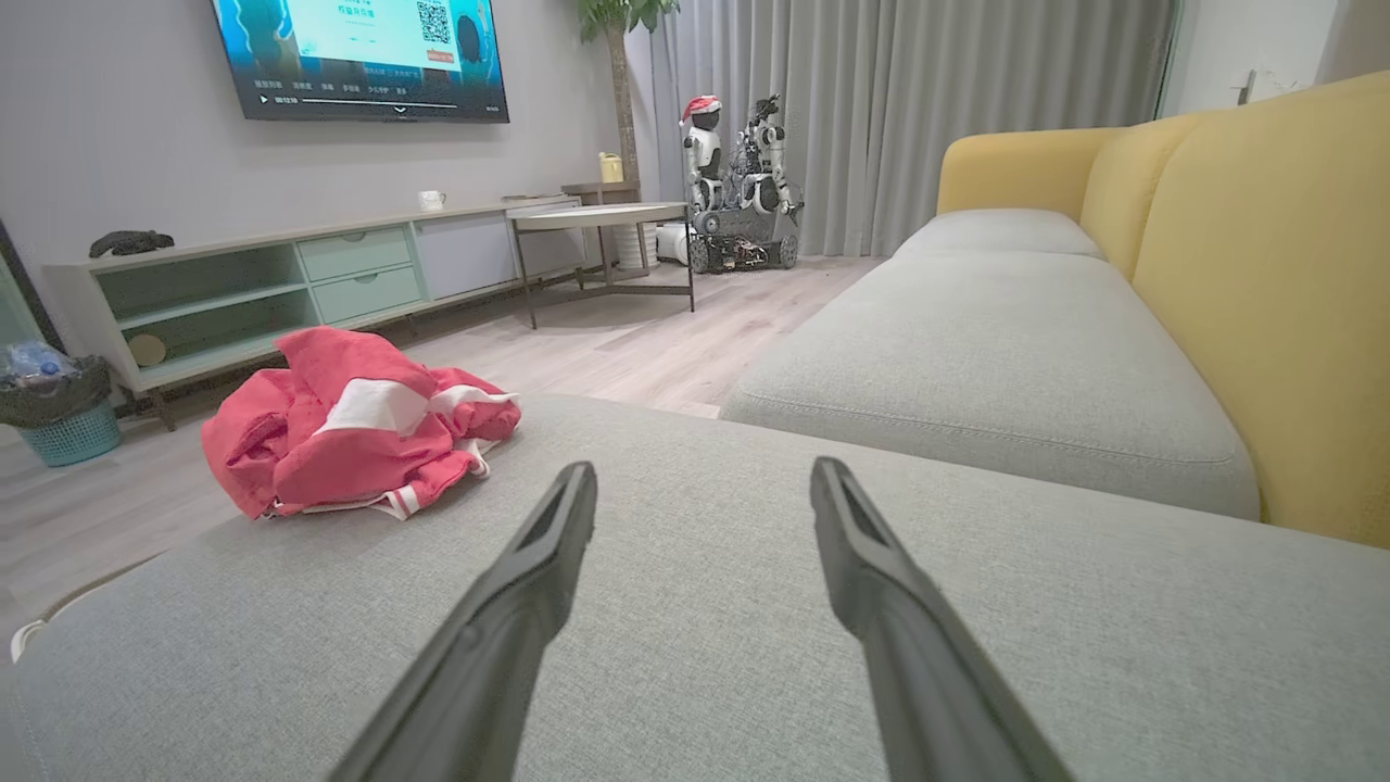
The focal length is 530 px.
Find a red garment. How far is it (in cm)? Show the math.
Location: (354, 430)
Endpoints: (360, 506), (361, 333)
Size in the image = sqrt((361 - 360)**2 + (506 - 333)**2) = 173 px
Real size ~ 12.9 cm
Depth = focal length * real size / size in the image = 530 * 12.9 / 173 = 39.5 cm
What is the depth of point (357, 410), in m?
0.368
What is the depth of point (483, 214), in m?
2.422
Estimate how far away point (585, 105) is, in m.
3.285
